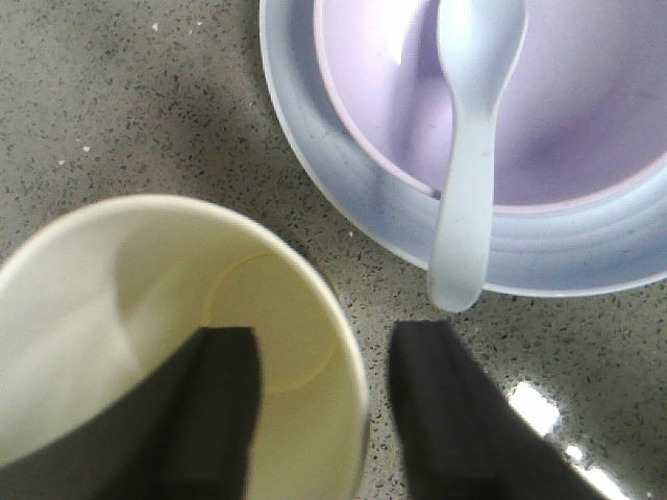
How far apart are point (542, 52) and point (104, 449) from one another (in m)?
0.220

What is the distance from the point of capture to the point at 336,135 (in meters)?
0.219

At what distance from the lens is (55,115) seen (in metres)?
0.259

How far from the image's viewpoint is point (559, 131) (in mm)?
204

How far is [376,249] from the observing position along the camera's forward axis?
0.779ft

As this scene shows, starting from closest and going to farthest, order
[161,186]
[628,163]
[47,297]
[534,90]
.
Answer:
[47,297], [628,163], [534,90], [161,186]

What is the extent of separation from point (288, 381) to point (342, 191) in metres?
0.079

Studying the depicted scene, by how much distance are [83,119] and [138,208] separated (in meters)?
0.170

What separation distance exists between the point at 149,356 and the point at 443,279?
0.100 m

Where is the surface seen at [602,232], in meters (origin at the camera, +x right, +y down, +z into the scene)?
(0.115, 0.002, 0.210)

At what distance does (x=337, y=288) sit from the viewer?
0.781ft

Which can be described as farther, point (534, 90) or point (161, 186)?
point (161, 186)

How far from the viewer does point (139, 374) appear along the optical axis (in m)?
0.167

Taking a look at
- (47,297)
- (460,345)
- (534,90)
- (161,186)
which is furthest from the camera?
(161,186)

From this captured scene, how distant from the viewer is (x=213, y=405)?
77 mm

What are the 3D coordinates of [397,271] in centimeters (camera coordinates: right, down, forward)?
(3.5, 2.0, 23.5)

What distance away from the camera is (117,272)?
15.0cm

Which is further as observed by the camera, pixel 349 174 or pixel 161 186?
pixel 161 186

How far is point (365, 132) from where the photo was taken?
18.2cm

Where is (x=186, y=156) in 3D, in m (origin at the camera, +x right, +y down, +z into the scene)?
(-0.066, -0.035, 0.249)

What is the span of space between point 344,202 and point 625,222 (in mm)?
114

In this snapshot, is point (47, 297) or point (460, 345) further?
point (47, 297)

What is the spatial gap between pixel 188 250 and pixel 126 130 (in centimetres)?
12.6
